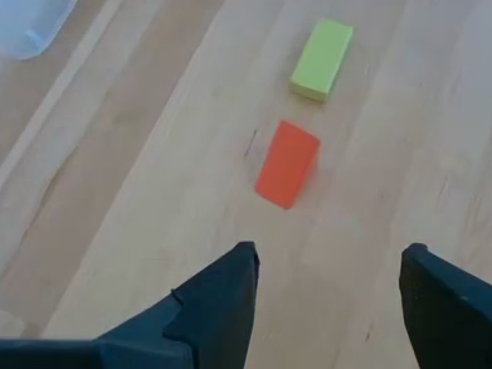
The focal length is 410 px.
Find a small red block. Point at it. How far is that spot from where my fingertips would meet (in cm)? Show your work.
Where the fingertips would meet: at (324, 268), depth: about 11.0 cm
Small red block: at (286, 164), depth: about 28.6 cm
Forward = object depth - fingertip depth = 28.6 - 11.0 = 17.6 cm
Right of the fingertips: about -1.0 cm
Down from the fingertips: about -4.2 cm
Straight-line distance = sqrt(forward^2 + right^2 + down^2) = sqrt(17.6^2 + (-1.0)^2 + (-4.2)^2) = 18.1 cm
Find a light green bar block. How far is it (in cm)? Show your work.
Location: (321, 57)
Edges: (305, 96), (338, 21)
Size in the image = sqrt((338 - 305)^2 + (96 - 21)^2) = 82 px
Actual size: about 6.7 cm
Distance from the camera = focal length * actual size / size in the image = 410 * 6.7 / 82 = 33.5 cm
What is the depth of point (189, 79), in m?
0.323
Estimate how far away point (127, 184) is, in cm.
29.9
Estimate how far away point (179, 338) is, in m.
0.061
